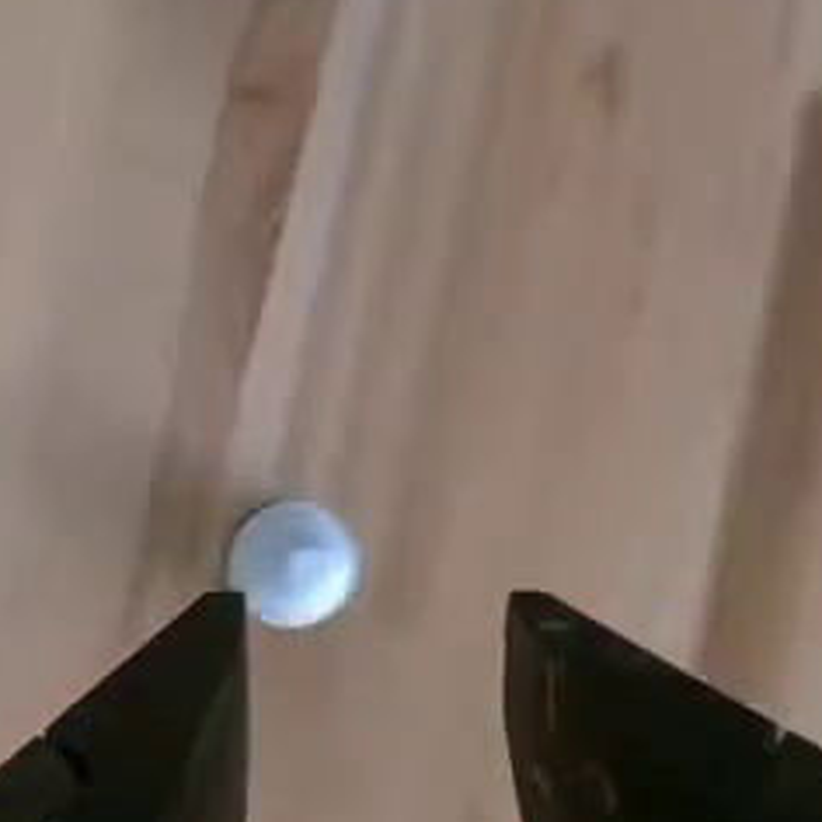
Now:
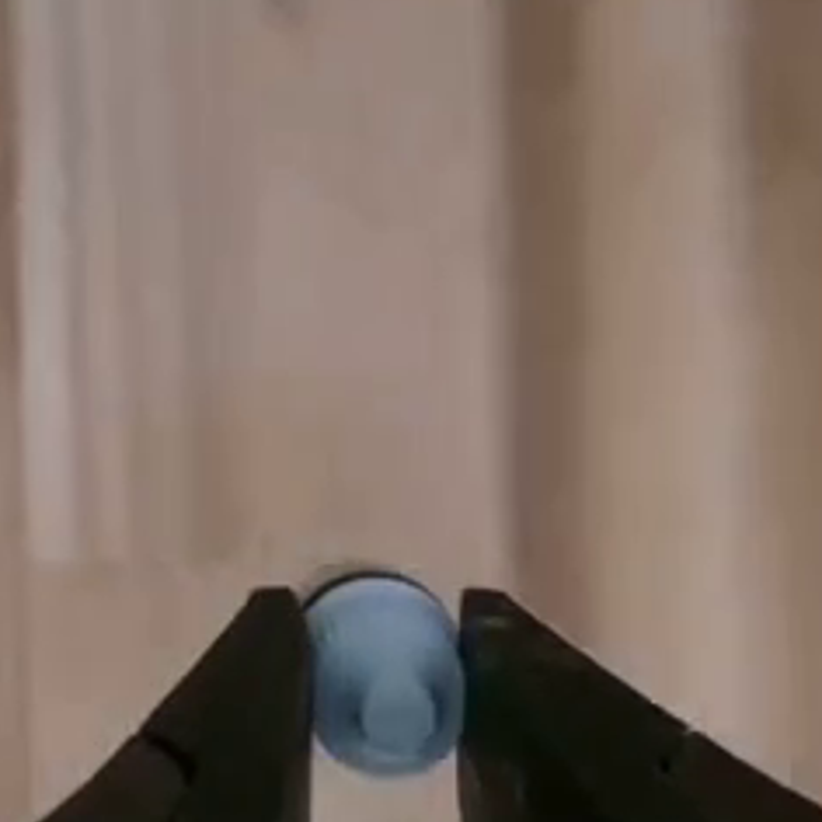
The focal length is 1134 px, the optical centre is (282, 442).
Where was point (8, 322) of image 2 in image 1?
[250, 308]
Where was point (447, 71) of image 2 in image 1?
[742, 191]
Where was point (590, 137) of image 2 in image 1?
out of view
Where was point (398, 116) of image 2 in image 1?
[686, 220]
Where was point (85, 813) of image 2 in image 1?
on the gripper
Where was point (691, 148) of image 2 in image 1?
out of view
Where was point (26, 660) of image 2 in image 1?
hidden
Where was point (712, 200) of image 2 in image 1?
out of view
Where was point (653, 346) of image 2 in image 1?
out of view
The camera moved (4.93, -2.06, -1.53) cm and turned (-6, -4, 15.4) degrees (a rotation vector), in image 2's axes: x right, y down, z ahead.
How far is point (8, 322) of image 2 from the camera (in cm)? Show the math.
In image 1: (250, 308)
Lens distortion: small
Without the rotation = (250, 308) rotated by (6, 4, -15.4) degrees = (277, 190)
Disparity in x = 277 - 8 = 269 px
Pixels from centre = 277 - 282 = -5 px
Depth = (focal length · move right - pixels from centre · move ahead) / disparity = (1134 · 4.93 - (-5) · (-1.53)) / 269 = (5590.62 - 7.65) / 269 = 5582.97 / 269 = 20.8 cm
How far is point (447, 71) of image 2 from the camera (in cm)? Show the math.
In image 1: (742, 191)
Lens distortion: small
Without the rotation = (742, 191) rotated by (6, 4, -15.4) degrees = (748, -79)
Disparity in x = 748 - 447 = 301 px
Pixels from centre = 748 - 282 = 466 px
Depth = (focal length · move right - pixels from centre · move ahead) / disparity = (1134 · 4.93 - 466 · (-1.53)) / 301 = (5590.62 - (-712.98)) / 301 = 6303.6 / 301 = 20.9 cm
